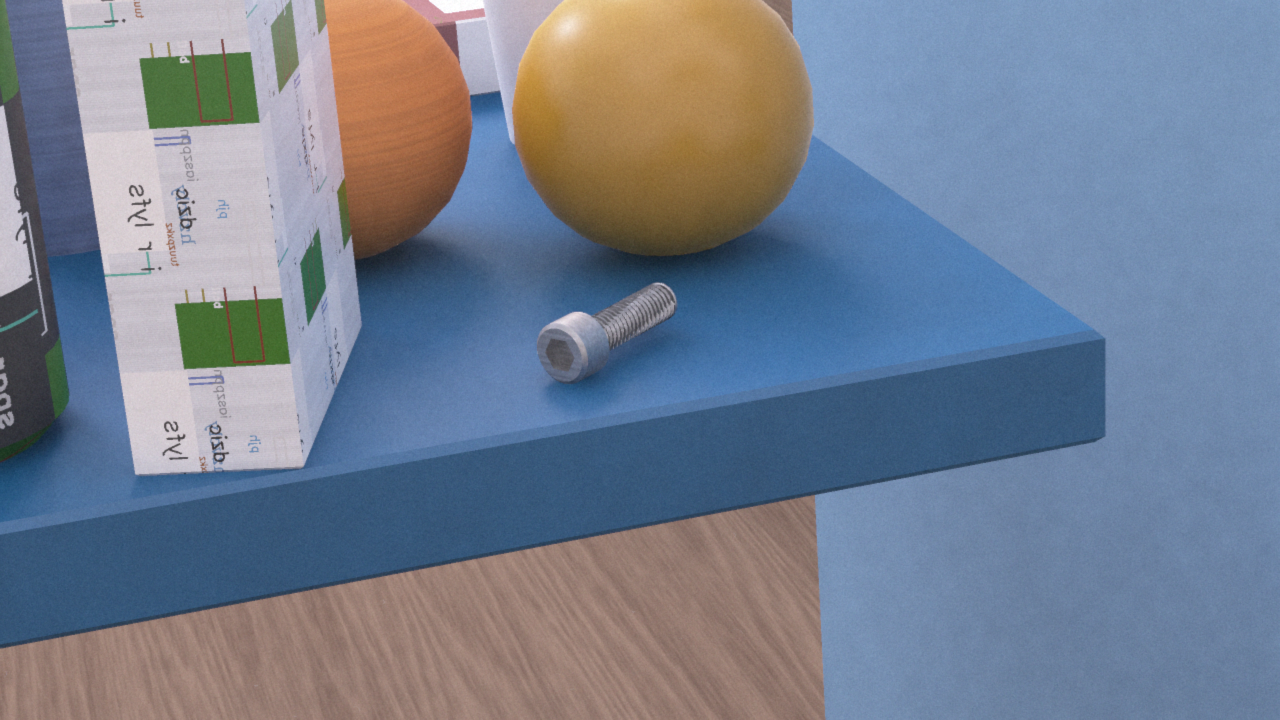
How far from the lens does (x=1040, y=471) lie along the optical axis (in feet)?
3.68

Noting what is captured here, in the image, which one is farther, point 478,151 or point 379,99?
point 478,151

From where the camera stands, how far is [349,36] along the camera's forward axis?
0.65 metres

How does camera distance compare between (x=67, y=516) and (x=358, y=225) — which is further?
(x=358, y=225)

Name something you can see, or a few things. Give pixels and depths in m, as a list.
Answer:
- bolt [601, 333]: 0.589 m

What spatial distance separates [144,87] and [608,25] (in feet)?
0.51

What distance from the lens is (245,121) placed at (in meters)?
0.52

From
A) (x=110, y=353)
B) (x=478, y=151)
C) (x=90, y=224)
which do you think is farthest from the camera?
(x=478, y=151)

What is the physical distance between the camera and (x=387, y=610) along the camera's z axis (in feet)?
6.13

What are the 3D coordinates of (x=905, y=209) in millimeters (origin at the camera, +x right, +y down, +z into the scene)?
(76, -43, 701)

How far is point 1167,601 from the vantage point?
101.8cm

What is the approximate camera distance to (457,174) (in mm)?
680

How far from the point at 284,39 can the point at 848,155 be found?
0.77m

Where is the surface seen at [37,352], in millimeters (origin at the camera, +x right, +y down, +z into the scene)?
(-139, -2, 567)

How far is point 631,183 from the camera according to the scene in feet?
2.10

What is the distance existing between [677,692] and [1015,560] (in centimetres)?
58.5

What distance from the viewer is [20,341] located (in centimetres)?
56.1
